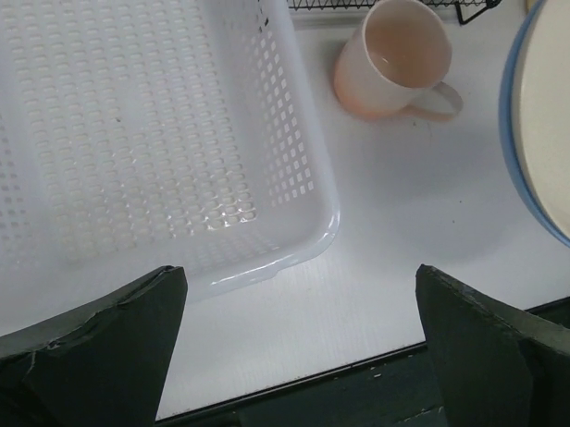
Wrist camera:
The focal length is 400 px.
> Quick one, camera's view: which side of the pink ceramic mug is farther from the gripper, right or left?
A) left B) right
B
> If the pink ceramic mug were slid right in the camera's view with the gripper held still, would the two get closer?
A) yes B) no
B
